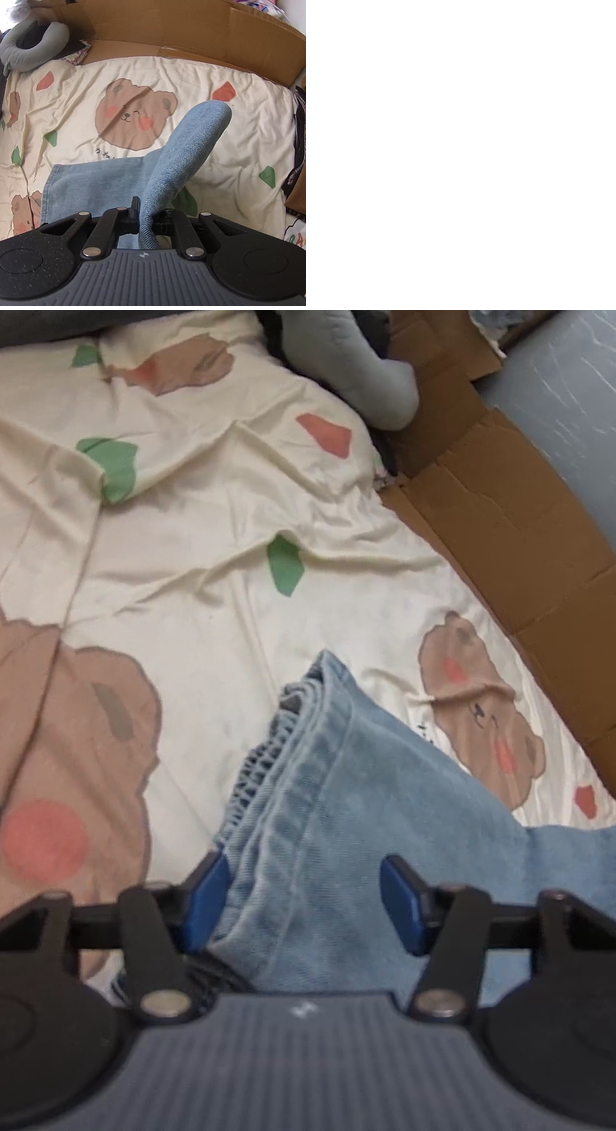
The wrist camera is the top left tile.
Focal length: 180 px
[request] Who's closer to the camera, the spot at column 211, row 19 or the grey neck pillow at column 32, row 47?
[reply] Should be the spot at column 211, row 19.
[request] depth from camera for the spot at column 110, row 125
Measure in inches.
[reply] Its depth is about 17.3 in.
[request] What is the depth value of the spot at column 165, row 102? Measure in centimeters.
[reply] Approximately 43.7 cm.
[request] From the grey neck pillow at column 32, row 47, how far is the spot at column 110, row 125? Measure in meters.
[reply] Estimated: 0.464 m.
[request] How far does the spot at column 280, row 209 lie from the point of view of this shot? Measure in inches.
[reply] The camera is 12.0 in from the spot at column 280, row 209.
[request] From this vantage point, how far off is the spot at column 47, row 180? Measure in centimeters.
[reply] The camera is 39.4 cm from the spot at column 47, row 180.
